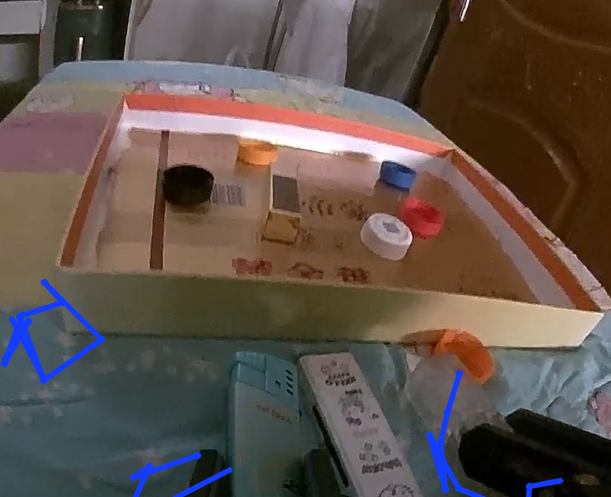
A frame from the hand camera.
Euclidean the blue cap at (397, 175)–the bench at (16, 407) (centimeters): 31.0
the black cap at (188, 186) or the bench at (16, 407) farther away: black cap
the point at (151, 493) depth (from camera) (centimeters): 11.6
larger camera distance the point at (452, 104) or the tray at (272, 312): point at (452, 104)
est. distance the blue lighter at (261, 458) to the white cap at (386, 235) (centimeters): 17.5
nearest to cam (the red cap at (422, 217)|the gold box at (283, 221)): gold box
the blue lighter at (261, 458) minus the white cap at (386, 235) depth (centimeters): -15.1
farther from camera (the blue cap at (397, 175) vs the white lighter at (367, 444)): blue cap
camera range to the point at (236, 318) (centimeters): 17.5
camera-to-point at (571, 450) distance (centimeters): 12.1
